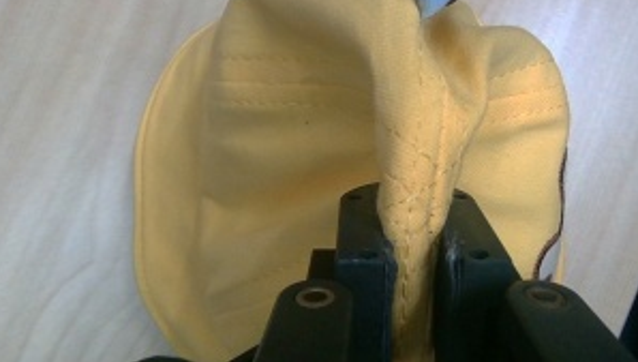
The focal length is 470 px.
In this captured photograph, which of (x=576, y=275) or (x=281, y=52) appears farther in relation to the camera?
(x=576, y=275)

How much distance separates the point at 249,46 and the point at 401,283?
0.258ft

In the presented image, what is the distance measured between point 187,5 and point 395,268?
18.5 centimetres

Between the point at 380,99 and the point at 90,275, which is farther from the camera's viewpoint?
the point at 90,275

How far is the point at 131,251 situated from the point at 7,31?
4.50 inches

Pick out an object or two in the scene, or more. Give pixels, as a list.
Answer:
- hat (335, 123)

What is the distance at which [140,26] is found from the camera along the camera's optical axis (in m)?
0.224

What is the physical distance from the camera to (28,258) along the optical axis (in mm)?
218

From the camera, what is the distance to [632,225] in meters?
0.211

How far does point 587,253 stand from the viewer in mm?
211

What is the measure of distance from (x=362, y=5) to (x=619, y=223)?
0.620ft

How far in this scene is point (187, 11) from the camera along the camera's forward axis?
0.224 metres

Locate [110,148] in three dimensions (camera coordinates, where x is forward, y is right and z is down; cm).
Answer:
(22.0, -9.4, -1.4)

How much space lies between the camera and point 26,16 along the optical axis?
22.6 centimetres

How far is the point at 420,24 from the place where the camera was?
3.56 inches

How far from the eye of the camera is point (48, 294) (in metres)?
0.216

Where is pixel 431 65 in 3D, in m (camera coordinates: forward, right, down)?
(0.088, 0.021, -0.022)
